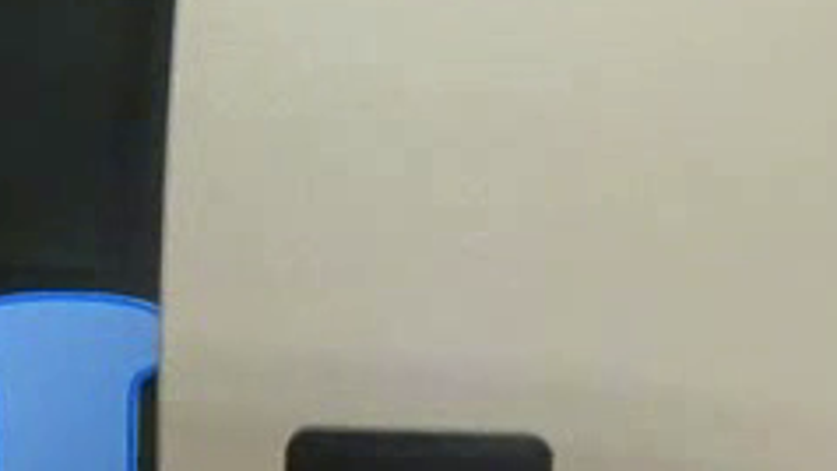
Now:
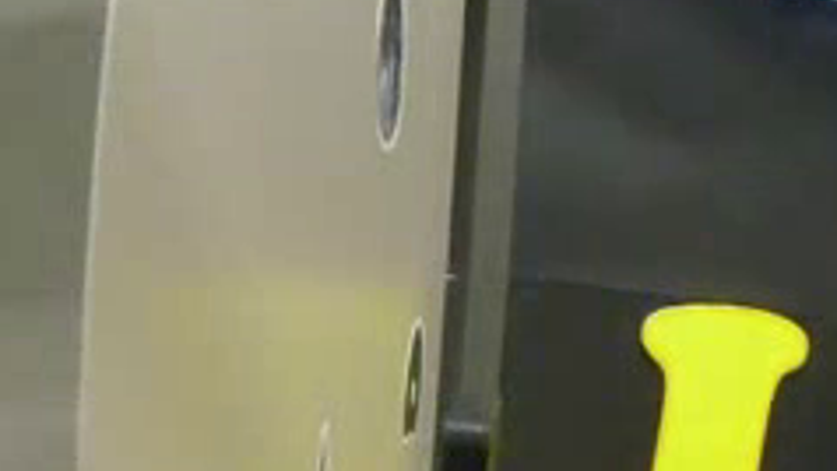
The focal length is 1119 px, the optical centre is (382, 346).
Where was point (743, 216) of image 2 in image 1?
out of view
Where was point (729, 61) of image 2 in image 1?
out of view
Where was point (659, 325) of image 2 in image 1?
out of view
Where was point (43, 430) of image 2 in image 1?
moved
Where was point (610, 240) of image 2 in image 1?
out of view
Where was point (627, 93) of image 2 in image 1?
out of view
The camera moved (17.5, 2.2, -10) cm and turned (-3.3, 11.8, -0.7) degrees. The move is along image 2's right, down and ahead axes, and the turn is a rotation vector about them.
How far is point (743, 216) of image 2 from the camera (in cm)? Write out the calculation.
In image 1: out of view, so can't triangulate
Depth by eye: about 95.7 cm
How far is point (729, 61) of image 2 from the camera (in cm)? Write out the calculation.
In image 1: out of view, so can't triangulate
Depth by eye: about 94.6 cm
